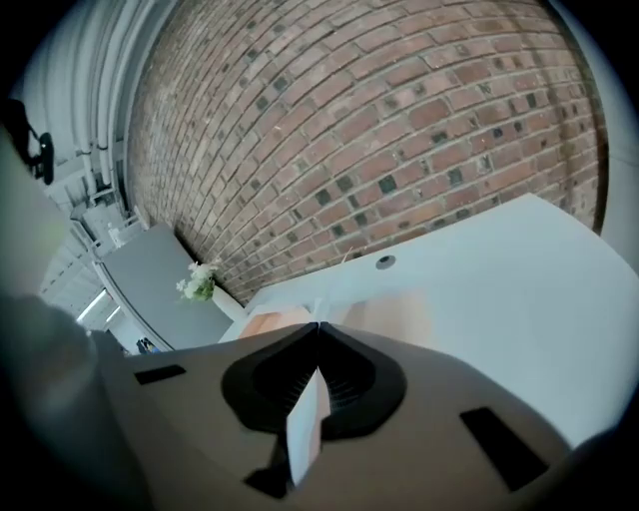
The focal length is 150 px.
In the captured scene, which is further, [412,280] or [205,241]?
[205,241]

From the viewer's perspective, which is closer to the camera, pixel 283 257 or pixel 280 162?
pixel 280 162

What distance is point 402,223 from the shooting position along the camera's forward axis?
0.410 m

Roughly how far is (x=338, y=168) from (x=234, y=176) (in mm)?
401

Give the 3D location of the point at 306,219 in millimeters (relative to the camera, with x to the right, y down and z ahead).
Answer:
(-45, -111, 509)

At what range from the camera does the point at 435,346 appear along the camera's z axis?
0.554ft

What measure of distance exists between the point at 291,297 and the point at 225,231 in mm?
480

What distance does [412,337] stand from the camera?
20.3 centimetres

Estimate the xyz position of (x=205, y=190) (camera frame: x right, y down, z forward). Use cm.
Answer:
(-54.0, -29.1, 58.5)

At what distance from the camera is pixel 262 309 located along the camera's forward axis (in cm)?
46.1

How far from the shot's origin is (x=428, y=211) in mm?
365

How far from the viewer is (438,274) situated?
0.263 metres

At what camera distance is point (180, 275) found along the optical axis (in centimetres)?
77.0

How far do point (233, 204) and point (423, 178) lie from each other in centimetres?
68.7

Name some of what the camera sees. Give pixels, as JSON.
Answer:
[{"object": "paper", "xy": [305, 420]}]

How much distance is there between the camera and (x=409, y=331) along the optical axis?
0.214 metres

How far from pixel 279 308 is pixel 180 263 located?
89.9 cm

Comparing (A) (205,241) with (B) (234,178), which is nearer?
(B) (234,178)
